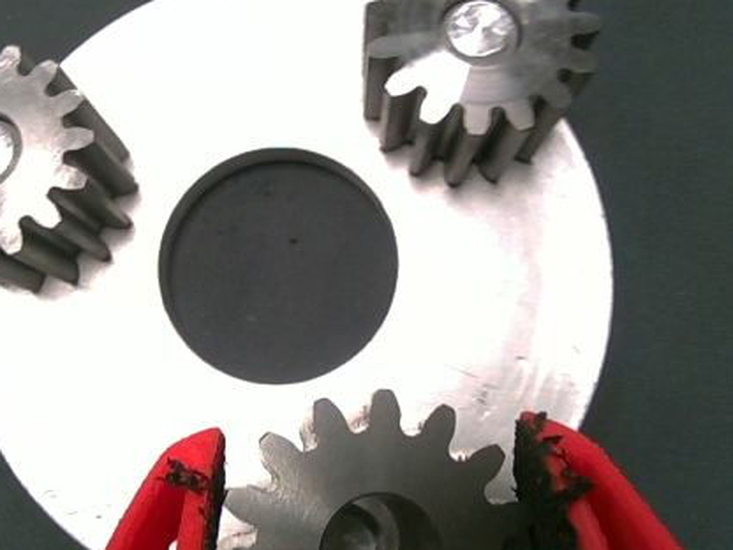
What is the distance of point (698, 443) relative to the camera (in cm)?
14.4

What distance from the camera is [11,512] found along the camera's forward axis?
13.2 centimetres

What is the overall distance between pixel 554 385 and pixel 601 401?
0.012 m

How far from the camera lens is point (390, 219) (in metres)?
0.145

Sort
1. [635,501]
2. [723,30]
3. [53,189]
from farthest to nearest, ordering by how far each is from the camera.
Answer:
[723,30]
[53,189]
[635,501]

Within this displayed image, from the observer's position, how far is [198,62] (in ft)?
0.488

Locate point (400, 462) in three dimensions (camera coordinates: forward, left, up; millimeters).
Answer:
(93, -5, -26)

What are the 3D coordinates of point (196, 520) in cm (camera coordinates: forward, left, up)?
(7.8, 2.0, -2.9)

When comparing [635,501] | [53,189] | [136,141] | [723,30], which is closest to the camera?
[635,501]

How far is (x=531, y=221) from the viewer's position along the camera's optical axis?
14.6 cm

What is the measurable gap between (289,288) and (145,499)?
0.238 ft

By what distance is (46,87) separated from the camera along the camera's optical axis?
0.119m

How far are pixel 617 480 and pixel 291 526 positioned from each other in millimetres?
41

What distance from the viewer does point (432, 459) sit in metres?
0.094

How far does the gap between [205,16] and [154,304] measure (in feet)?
0.219

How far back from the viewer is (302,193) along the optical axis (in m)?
0.150

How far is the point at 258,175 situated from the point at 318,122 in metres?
0.018

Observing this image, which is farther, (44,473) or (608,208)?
(608,208)

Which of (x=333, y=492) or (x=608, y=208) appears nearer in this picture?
(x=333, y=492)

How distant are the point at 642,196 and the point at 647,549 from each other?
3.92 inches

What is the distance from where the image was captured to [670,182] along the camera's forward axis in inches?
6.14

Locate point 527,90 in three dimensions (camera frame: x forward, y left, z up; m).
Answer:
(0.122, -0.028, 0.033)

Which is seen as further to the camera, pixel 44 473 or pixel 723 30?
pixel 723 30
